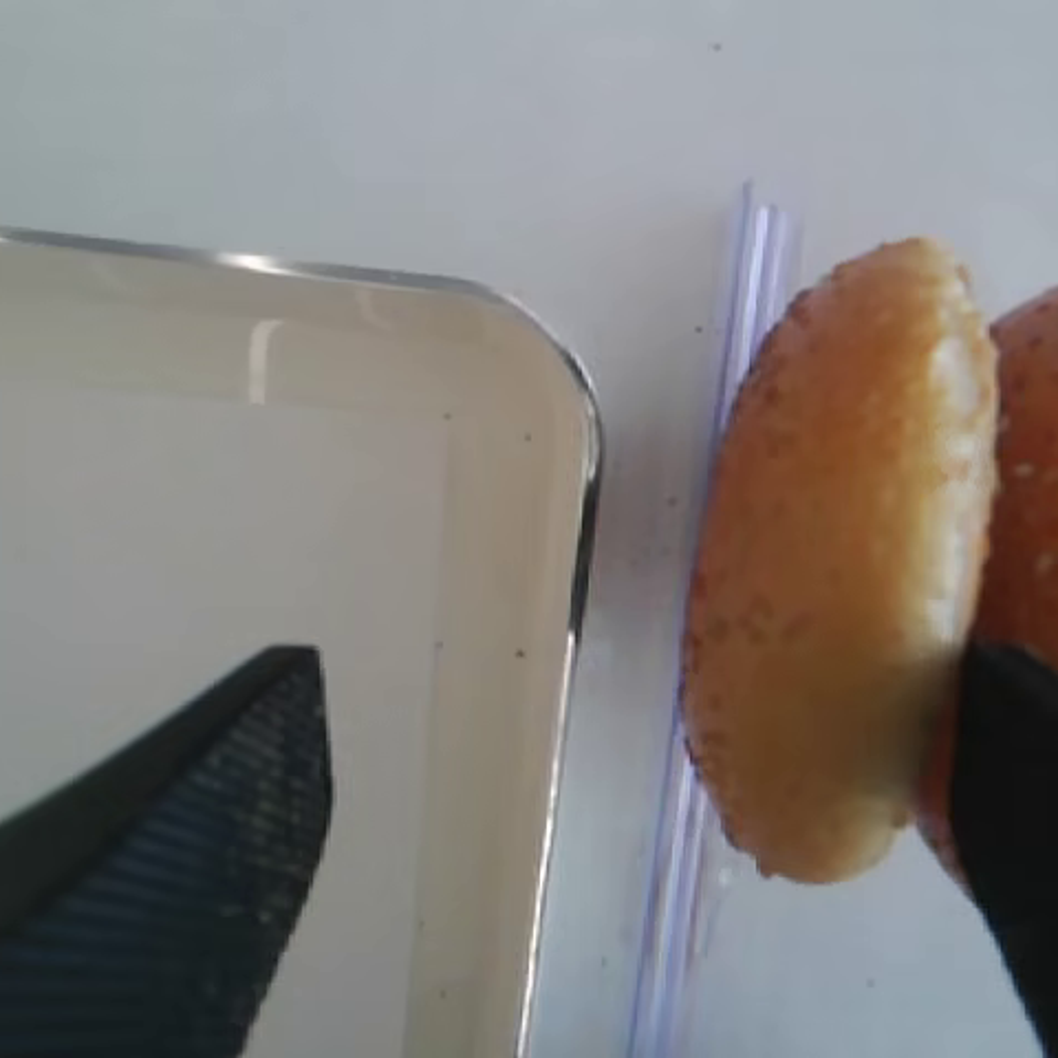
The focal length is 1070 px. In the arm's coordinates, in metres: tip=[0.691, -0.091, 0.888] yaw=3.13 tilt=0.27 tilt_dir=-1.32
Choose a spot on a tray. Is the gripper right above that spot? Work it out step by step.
Tray: pixel (563, 660)
Going straight down, the gripper lands at: (670, 567)
Gap right in the image ≈ -0.022 m
Gap up in the image ≈ -0.019 m
Image right, in the arm's axes = (cos(yaw), sin(yaw)) = (cos(3.13), sin(3.13)) = (-1.000, 0.012)
Image up, in the arm's axes = (-sin(yaw), cos(yaw)) = (-0.012, -1.000)
Move = gap right * image right + gap up * image up = -0.022 * (-1.000, 0.012) + (-0.019) * (-0.012, -1.000) = (0.022, 0.019) m
Goal = tip + move = (0.691, -0.091) + (0.022, 0.019) = (0.713, -0.072) m
Distance to move = sqrt(0.022^2 + 0.019^2) = 0.029 m
Lined up (within 0.02 m)? 0.029 >= 0.02, so no
